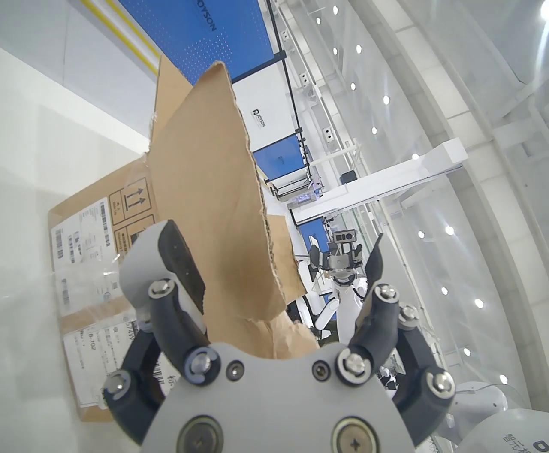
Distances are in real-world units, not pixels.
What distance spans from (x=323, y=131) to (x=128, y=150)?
305.56 inches

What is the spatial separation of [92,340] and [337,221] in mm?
8209

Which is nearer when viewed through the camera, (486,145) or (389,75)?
(486,145)

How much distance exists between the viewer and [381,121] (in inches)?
295.22

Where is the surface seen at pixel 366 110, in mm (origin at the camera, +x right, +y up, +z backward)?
(3337, 4440, -7644)

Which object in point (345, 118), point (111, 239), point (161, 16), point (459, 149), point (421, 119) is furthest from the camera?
point (345, 118)

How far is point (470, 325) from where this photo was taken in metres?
6.204

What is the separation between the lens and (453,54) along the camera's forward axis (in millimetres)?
5300

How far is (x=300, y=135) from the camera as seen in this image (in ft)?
11.419

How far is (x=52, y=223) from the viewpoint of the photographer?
0.674 feet

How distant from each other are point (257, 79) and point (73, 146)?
98.86 inches

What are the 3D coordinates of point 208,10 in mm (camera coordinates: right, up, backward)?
(-568, 1734, -1520)

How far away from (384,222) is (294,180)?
15.039 feet

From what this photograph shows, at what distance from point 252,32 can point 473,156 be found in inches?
262.76

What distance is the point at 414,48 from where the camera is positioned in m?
5.865

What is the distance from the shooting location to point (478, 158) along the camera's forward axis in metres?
5.303

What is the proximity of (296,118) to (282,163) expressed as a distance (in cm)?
122.7

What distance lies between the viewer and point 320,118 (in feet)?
23.485

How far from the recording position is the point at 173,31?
1590mm

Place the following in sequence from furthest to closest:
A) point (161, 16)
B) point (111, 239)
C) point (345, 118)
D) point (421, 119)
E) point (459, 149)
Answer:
point (345, 118)
point (421, 119)
point (459, 149)
point (161, 16)
point (111, 239)

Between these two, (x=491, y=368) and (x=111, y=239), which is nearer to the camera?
(x=111, y=239)

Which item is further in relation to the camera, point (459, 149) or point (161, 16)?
point (459, 149)

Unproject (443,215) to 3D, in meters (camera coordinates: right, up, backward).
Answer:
(5.479, 0.397, -6.632)
